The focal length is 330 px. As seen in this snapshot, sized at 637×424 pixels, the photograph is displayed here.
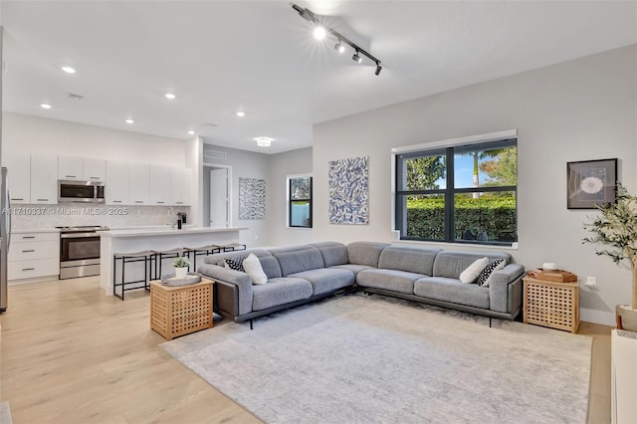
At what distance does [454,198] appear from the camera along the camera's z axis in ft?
16.1

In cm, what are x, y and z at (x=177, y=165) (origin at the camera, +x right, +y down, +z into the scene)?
(-334, -110, 781)

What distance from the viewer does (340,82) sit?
14.7 feet

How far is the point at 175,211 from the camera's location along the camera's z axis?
7738 millimetres

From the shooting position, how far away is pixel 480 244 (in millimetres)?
4590

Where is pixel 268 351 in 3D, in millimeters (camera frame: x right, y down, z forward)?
(-448, 1247, 2936)

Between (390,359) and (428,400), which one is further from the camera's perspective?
(390,359)

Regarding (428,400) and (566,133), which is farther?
(566,133)

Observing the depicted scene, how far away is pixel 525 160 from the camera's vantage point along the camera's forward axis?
413 centimetres

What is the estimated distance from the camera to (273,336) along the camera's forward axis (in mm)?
3275

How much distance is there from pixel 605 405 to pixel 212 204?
29.1 ft

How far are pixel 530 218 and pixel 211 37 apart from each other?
165 inches

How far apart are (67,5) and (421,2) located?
299cm

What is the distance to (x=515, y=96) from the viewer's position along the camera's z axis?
4.20 m

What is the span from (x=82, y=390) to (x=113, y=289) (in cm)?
299

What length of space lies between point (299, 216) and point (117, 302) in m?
5.22

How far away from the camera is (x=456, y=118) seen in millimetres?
4723

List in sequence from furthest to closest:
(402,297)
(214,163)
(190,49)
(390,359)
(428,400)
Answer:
1. (214,163)
2. (402,297)
3. (190,49)
4. (390,359)
5. (428,400)

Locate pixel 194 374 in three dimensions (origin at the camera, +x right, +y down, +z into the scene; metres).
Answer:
(-0.96, 1.25, 2.54)

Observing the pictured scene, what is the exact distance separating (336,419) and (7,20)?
4.32 metres

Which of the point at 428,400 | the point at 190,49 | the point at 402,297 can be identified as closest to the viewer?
the point at 428,400

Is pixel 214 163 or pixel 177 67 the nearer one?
pixel 177 67

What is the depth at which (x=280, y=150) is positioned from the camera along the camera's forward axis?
30.5 feet
